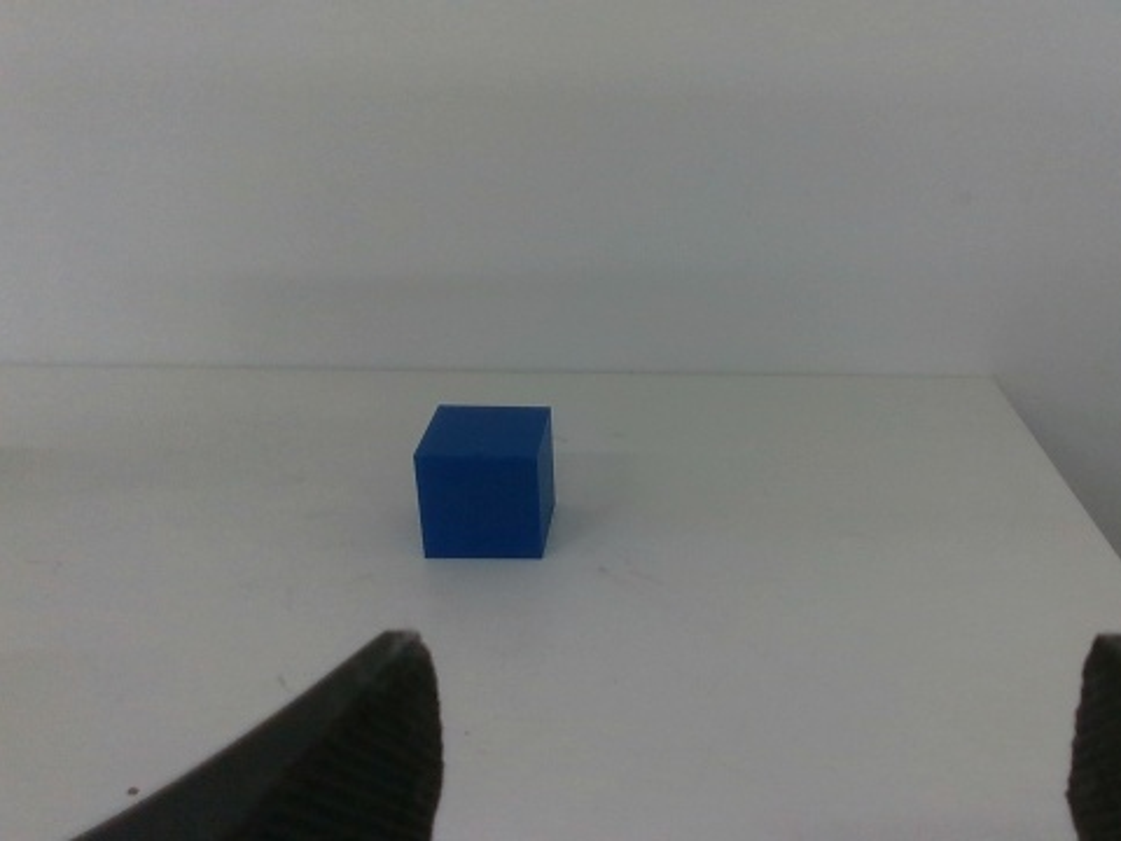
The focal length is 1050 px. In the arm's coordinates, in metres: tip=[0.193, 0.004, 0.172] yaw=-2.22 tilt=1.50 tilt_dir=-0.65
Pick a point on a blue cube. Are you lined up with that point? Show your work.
Blue cube: pixel (484, 477)
Going straight down, the gripper lands: below the picture
Gap right in the picture ≈ -0.095 m
Gap up in the picture ≈ 0.301 m
Picture right, in the arm's axes = (cos(yaw), sin(yaw)) = (cos(-2.22), sin(-2.22)) = (-0.605, -0.797)
Picture up, in the arm's axes = (-sin(yaw), cos(yaw)) = (0.797, -0.605)
Move = gap right * picture right + gap up * picture up = -0.095 * (-0.605, -0.797) + 0.301 * (0.797, -0.605) = (0.297, -0.106) m
Goal = tip + move = (0.193, 0.004) + (0.297, -0.106) = (0.490, -0.102) m
Length of the move = sqrt(0.297^2 + (-0.106)^2) = 0.315 m
Lined up (within 0.02 m)? 0.315 >= 0.02, so no
